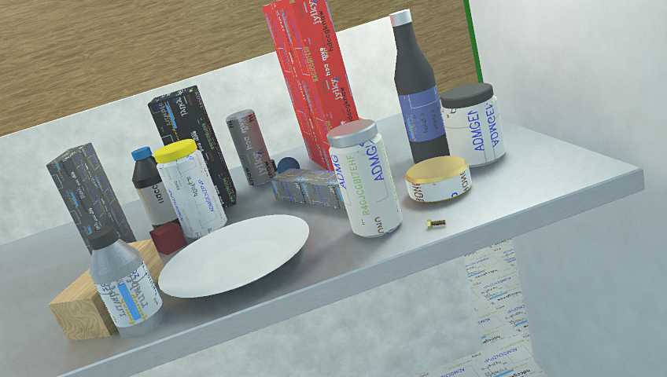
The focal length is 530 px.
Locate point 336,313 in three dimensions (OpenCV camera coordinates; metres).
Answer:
(0.008, 0.342, 1.434)

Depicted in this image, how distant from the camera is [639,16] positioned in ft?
2.254

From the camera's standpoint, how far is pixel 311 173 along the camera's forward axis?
2.715ft

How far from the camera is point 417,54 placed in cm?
77.0

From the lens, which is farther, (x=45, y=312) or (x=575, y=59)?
(x=575, y=59)

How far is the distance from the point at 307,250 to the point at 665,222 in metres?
0.530

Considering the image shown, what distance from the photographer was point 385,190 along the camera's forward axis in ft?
2.034

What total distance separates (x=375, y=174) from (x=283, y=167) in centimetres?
34.2

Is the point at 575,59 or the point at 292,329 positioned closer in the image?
the point at 575,59

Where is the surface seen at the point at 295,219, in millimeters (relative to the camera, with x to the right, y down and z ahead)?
(-52, 42, 711)

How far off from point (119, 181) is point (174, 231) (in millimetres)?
515

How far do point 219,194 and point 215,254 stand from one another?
196mm

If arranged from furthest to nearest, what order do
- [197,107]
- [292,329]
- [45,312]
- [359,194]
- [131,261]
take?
[292,329], [197,107], [45,312], [359,194], [131,261]

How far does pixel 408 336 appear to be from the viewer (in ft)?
4.930

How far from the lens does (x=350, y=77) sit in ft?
4.104

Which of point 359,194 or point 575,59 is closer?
point 359,194

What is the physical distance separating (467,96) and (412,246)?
24.7 cm

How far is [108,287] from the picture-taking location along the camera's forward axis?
55.8cm

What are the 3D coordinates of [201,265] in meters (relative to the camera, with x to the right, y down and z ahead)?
(-0.174, 0.102, 0.695)

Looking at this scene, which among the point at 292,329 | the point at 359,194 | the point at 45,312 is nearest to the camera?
the point at 359,194

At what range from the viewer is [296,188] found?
0.812 m

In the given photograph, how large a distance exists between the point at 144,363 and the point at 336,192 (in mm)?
330

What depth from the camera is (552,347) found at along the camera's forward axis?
1316 mm
